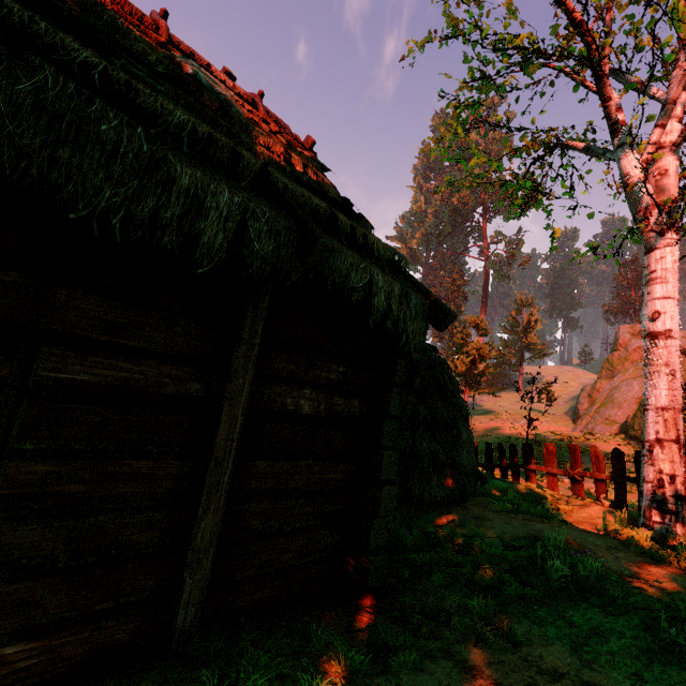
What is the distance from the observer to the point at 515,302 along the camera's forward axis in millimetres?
57312

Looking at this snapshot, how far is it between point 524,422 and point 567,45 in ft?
104

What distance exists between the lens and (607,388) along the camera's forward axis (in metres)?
31.1

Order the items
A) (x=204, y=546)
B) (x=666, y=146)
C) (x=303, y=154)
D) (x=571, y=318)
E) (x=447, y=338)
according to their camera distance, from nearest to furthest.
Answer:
1. (x=204, y=546)
2. (x=303, y=154)
3. (x=666, y=146)
4. (x=447, y=338)
5. (x=571, y=318)

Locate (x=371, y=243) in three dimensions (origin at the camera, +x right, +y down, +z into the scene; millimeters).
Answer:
(351, -1224, 4234)

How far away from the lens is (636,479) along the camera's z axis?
7.31m

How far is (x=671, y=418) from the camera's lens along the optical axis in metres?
6.38

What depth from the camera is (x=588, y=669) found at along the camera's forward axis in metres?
2.64

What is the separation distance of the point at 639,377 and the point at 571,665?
3650cm

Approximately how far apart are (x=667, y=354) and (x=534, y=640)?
6.25 m

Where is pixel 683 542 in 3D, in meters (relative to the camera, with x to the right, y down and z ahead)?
(5.47, 3.21, 5.52)

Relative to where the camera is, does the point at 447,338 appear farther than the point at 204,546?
Yes

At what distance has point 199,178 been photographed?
2.43m

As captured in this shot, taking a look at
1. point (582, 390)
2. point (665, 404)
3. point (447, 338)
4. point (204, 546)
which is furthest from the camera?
point (447, 338)

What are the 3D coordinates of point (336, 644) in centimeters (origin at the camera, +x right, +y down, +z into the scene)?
(-6, 260, 295)

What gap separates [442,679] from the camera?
8.87ft

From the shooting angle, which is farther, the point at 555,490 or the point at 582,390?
the point at 582,390

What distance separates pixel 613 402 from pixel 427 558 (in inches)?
1321

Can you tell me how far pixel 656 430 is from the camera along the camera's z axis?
647cm

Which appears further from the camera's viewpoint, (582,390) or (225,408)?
(582,390)

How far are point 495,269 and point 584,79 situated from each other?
57.4 meters

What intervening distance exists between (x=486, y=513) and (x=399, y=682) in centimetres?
322

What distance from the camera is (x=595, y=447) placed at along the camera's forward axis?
8.14 meters
